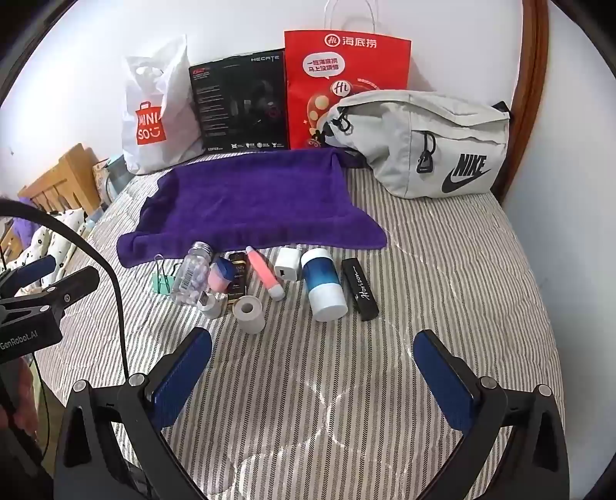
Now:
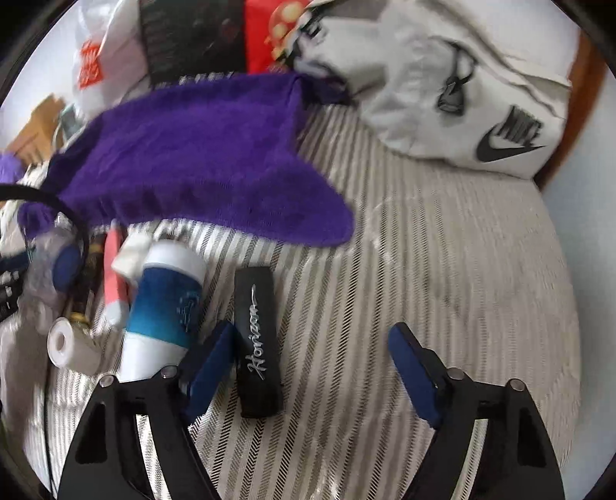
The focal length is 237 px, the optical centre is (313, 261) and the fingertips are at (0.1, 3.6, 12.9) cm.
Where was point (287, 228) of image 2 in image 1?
[357, 243]
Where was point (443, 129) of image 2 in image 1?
[422, 181]
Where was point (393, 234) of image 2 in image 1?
[404, 240]
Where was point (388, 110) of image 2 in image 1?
[391, 174]
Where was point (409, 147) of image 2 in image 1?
[405, 194]
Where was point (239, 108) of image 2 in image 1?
[296, 173]
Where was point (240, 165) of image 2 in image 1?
[319, 213]
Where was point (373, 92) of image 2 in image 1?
[380, 162]
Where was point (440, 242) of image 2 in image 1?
[429, 242]
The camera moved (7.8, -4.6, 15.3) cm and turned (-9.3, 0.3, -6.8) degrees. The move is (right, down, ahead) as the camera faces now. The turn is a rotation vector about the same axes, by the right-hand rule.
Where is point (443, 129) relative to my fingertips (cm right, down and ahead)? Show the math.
Same point in image 1: (422, 181)
Lens distortion: too large to triangulate
Estimated depth ≈ 15.6 cm
Right of the camera ≈ 11.1 cm
Down from the camera ≈ -11.3 cm
Offset = (right, down, depth) − fingertips = (11.1, -11.3, 15.6) − (0.1, 3.6, 12.9) = (11.0, -14.9, 2.7) cm
Between the fingers? no
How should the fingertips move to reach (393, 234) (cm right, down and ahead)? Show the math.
Same point in image 1: (404, 240)
Lens distortion: small
With the camera's turn undone = (404, 240) rotated by (9.3, -0.3, 6.8) degrees = (409, 212)
Disparity in y = 212 − 234 = -22 px
Pixels from centre = 212 − 261 = -49 px
Depth = (focal length × move down − pixels from centre × move ahead) / disparity = (237 × (-4.6) − (-49) × 15.3) / (-22) = (-1090.2 − (-749.7)) / (-22) = -340.5 / (-22) = 15.5 cm
Right of the camera ≈ 5.5 cm
Down from the camera ≈ -1.9 cm
Offset = (right, down, depth) − fingertips = (5.5, -1.9, 15.5) − (0.1, 3.6, 12.9) = (5.4, -5.5, 2.6) cm
Between the fingers? no
